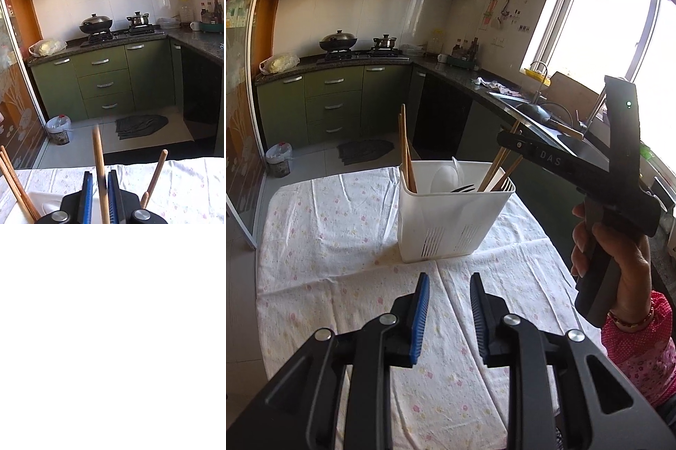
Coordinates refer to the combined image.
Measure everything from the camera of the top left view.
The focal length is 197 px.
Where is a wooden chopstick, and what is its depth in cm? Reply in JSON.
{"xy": [100, 169], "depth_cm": 12.3}
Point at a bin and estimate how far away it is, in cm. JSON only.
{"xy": [60, 129], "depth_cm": 178.3}
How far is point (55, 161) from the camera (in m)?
1.68
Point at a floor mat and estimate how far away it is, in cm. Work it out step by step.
Pixel: (141, 126)
Endpoints: (115, 129), (168, 121)
Size in pixels = sqrt((168 - 115)^2 + (129 - 121)^2) = 54 px
Real size ≈ 51.4 cm
Depth = focal length * real size / size in pixels = 197 * 51.4 / 54 = 187.5 cm
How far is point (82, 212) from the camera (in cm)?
8.2
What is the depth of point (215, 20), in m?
1.22
